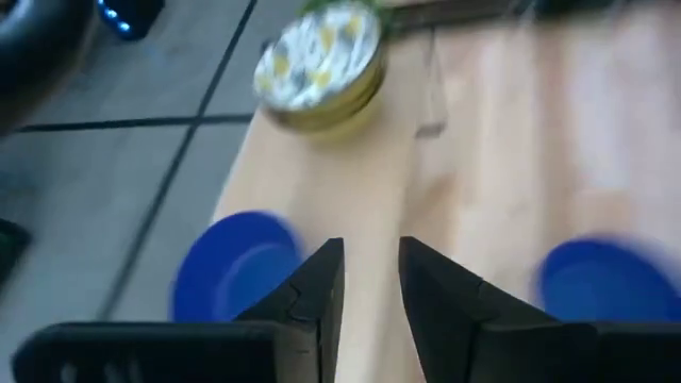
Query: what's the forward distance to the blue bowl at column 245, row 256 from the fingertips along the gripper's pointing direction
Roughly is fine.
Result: 19 centimetres
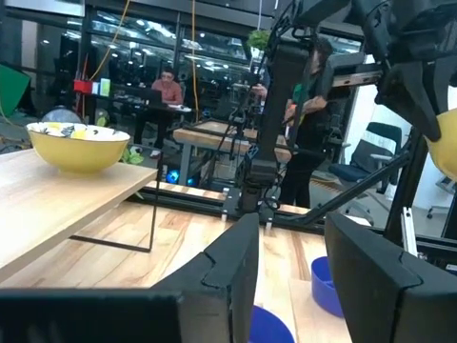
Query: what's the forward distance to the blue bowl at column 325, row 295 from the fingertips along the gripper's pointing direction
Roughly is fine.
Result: 29 centimetres
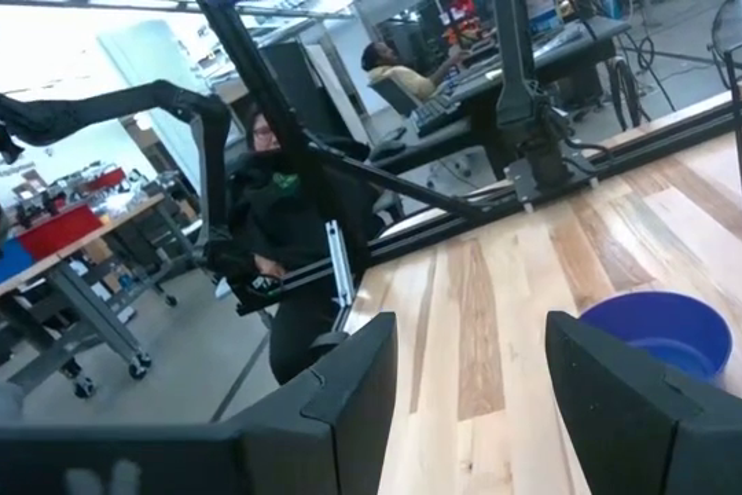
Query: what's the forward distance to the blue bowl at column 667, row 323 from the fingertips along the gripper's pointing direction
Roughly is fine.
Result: 22 centimetres
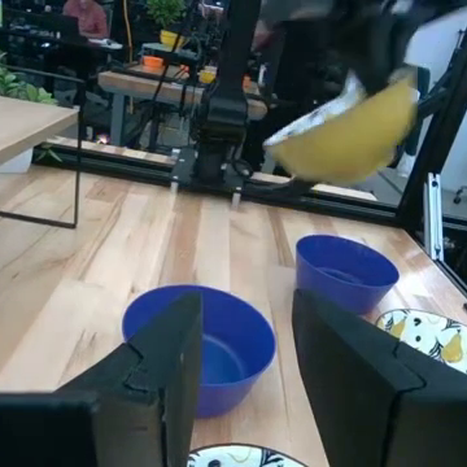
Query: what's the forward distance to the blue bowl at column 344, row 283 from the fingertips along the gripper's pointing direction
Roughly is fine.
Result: 32 centimetres
